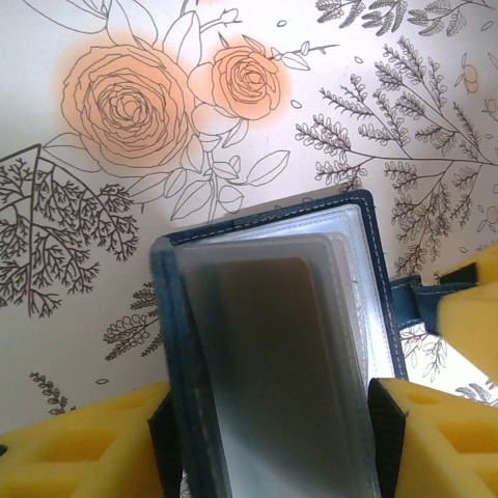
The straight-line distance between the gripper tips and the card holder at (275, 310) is 2.2 cm.
